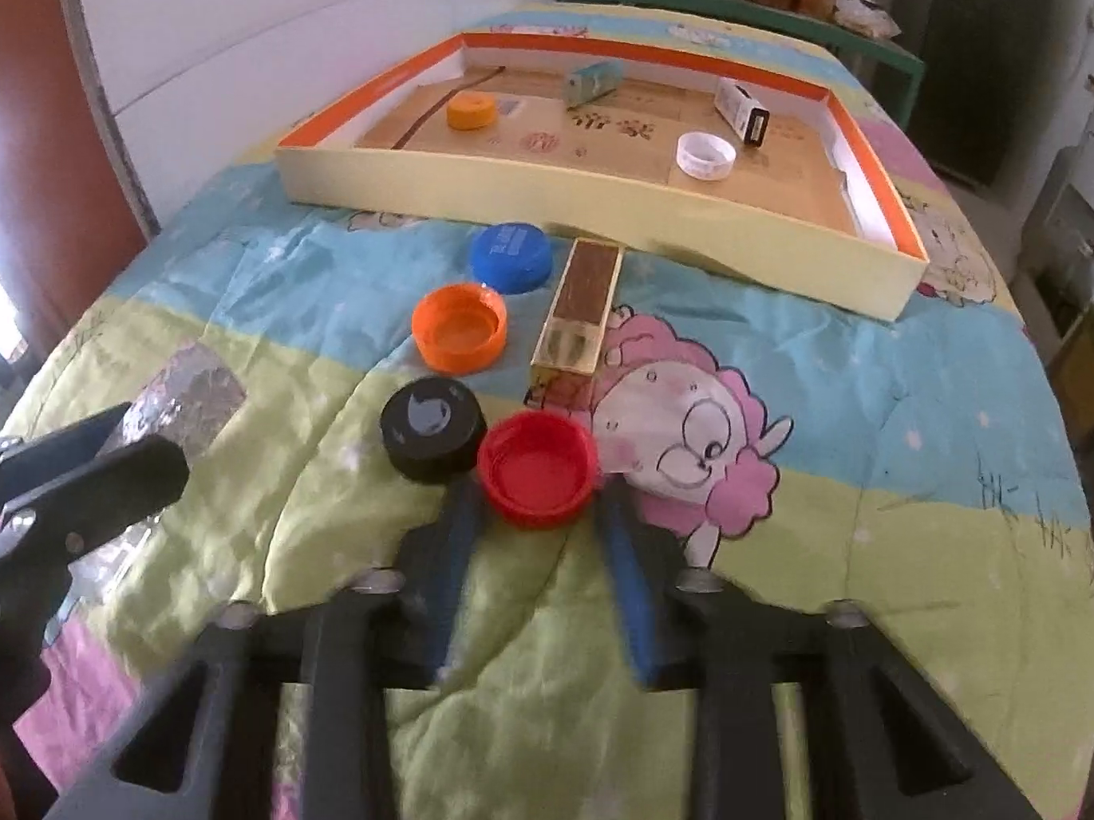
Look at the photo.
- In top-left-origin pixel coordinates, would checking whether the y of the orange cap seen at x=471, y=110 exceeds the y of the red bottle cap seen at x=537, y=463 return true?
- no
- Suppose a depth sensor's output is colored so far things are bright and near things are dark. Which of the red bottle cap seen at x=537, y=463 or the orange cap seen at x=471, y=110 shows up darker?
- the red bottle cap
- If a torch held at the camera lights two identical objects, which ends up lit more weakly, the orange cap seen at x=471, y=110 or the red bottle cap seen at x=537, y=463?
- the orange cap
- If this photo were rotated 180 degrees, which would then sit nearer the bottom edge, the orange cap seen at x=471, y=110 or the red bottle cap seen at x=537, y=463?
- the orange cap
